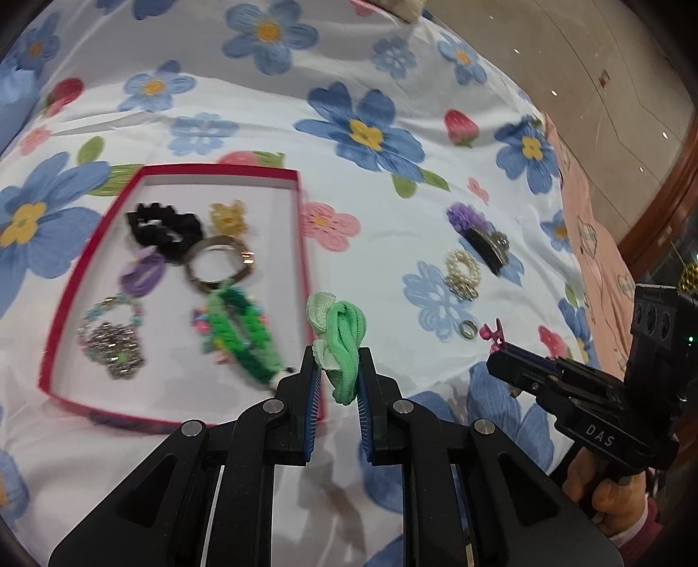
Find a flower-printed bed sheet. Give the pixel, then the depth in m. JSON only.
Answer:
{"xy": [391, 64], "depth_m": 0.429}

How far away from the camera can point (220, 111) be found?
13.94 inches

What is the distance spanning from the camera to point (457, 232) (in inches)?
16.18

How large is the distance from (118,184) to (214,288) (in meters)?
0.219

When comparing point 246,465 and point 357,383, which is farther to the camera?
point 357,383

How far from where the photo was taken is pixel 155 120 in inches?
11.73

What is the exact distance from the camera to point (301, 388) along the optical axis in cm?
8.9

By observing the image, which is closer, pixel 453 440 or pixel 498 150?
pixel 453 440

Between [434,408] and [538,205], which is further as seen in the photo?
[538,205]

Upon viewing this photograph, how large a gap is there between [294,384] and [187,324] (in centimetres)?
13.6

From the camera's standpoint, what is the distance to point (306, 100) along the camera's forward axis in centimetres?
43.3

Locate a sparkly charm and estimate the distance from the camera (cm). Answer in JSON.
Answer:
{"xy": [111, 340], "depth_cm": 15.1}

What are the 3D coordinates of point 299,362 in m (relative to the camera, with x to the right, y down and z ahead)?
(-0.027, 0.056, 0.192)

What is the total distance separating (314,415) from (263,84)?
1.743ft

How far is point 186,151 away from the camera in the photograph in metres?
0.319

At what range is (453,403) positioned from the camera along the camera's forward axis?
7.37 inches

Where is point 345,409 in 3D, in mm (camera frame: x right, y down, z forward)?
(6, 85, 172)

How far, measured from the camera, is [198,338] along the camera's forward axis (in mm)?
181

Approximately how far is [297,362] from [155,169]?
29.6 cm
